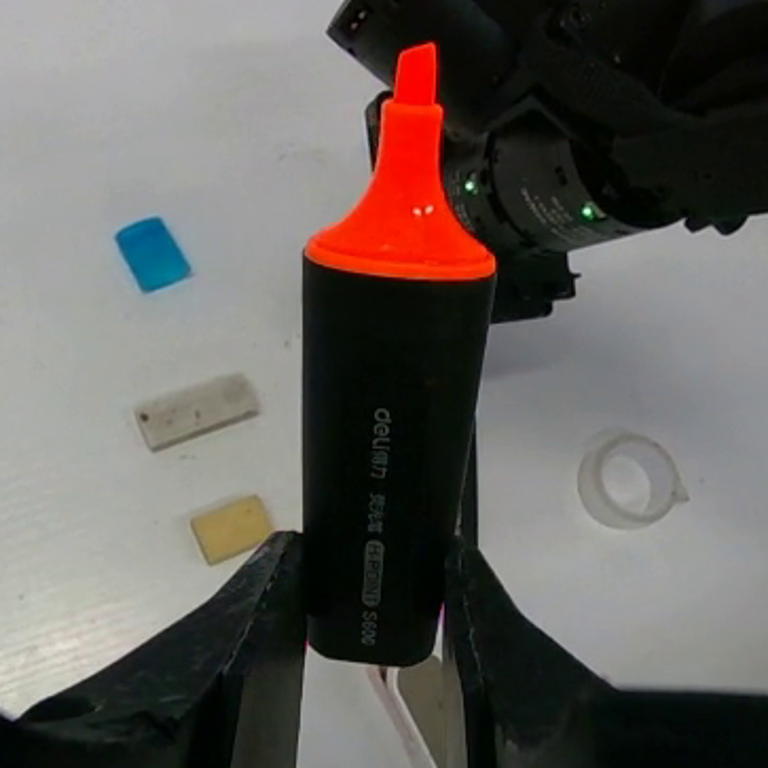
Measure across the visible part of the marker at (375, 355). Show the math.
Real size ≈ 2.6 cm
Endpoints: (303, 355), (483, 355)
Apparent size = 483 - 303 = 180 px
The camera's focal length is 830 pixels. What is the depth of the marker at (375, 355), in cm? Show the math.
Depth = focal length * real size / apparent size = 830 * 2.6 / 180 = 12.0 cm
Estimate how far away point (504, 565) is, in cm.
42.5
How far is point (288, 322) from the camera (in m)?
0.426
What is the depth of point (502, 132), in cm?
27.0
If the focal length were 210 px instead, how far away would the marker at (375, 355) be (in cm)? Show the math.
Depth = focal length * real size / apparent size = 210 * 2.6 / 180 = 3.0 cm
